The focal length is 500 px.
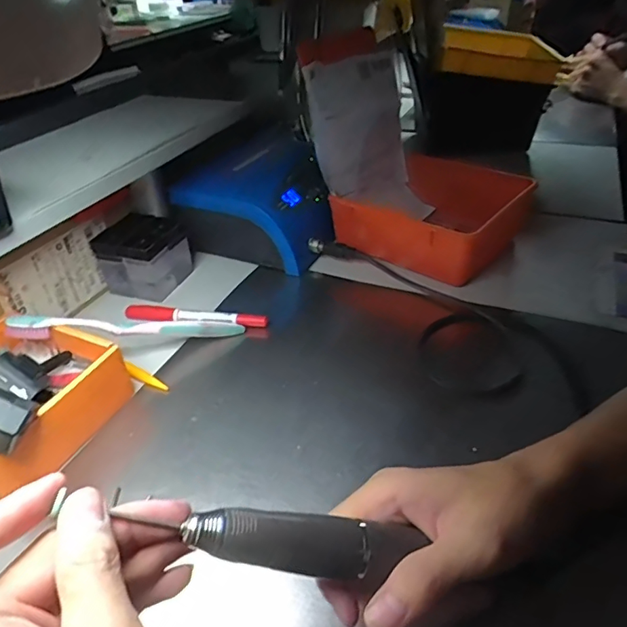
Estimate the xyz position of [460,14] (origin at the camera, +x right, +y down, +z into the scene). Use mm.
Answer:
(418, -850, 1435)

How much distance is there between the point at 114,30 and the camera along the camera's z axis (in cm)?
203.9

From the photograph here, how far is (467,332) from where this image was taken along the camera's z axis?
1.418 ft

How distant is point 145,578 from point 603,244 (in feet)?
1.790

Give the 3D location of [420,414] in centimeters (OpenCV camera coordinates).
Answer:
(7.8, 7.3, 36.8)

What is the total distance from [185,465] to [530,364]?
0.275 m

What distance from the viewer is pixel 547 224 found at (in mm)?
588

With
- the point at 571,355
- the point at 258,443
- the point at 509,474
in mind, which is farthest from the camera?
the point at 571,355

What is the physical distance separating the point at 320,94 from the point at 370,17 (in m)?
0.289

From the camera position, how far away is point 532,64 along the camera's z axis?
2.244 feet

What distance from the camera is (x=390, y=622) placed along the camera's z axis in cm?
20.4

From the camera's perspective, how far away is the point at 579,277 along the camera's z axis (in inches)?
19.87

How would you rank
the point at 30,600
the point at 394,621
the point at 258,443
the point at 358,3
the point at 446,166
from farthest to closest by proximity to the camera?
the point at 358,3
the point at 446,166
the point at 258,443
the point at 394,621
the point at 30,600

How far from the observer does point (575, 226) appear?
22.83 inches

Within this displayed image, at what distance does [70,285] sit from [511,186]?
466 mm

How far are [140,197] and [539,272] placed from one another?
0.421 meters

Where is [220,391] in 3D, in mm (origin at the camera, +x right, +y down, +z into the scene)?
(-74, 63, 403)

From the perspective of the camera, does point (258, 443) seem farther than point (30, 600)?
Yes

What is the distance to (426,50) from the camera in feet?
2.392

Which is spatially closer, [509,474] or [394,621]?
[394,621]

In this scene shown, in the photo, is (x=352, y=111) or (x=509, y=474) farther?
(x=352, y=111)

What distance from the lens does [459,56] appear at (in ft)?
2.253

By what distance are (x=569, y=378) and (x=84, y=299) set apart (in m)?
0.446
